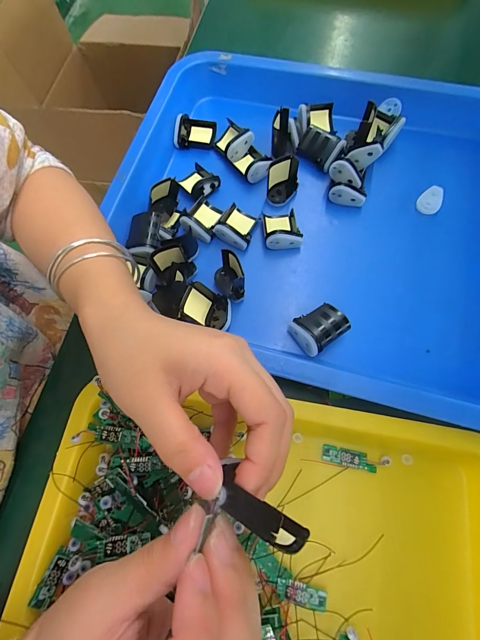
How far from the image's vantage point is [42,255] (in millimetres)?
247

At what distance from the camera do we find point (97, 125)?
599 millimetres

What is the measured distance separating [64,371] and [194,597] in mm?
244

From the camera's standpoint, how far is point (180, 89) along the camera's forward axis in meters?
0.359

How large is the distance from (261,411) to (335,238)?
23.2 centimetres

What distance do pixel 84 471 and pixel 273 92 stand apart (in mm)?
430

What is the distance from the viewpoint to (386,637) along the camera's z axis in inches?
8.34

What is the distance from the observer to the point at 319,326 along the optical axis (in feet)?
0.865

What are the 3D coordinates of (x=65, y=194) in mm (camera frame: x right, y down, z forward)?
(-135, -97, 243)

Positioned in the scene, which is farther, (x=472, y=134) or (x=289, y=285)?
(x=472, y=134)

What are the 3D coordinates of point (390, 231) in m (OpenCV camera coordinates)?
(0.150, -0.088, 0.312)

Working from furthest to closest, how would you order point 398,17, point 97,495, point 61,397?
point 398,17
point 61,397
point 97,495

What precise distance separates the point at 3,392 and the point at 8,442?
42 mm

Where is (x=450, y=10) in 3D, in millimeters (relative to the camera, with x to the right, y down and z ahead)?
(296, -436, 441)

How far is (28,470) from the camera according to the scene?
0.259m

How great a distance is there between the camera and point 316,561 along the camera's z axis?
22.5 centimetres

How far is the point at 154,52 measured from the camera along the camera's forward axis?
90.9cm

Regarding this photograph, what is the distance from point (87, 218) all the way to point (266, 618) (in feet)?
0.996

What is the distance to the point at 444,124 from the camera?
341mm

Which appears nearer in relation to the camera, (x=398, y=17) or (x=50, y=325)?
(x=50, y=325)

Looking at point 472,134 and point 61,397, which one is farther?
point 472,134

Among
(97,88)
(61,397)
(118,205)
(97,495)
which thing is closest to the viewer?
(97,495)

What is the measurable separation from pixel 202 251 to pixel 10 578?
0.994 ft
